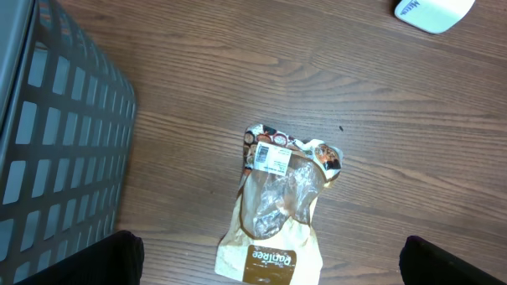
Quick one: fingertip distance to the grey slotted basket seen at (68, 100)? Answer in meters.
0.203 meters away.
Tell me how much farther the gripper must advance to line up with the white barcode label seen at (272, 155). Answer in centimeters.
26.7 centimeters along the approach axis.
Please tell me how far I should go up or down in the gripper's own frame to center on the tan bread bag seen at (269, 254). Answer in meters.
It's 0.219 meters down.
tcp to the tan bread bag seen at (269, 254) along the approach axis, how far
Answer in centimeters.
Estimated 20.3 centimeters.
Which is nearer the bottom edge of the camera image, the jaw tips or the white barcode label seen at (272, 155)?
The jaw tips are nearer the bottom of the camera image than the white barcode label seen at (272, 155).
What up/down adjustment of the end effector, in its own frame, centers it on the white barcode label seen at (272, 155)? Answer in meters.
Move the gripper 0.099 meters down.
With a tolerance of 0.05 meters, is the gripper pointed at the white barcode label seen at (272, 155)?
No
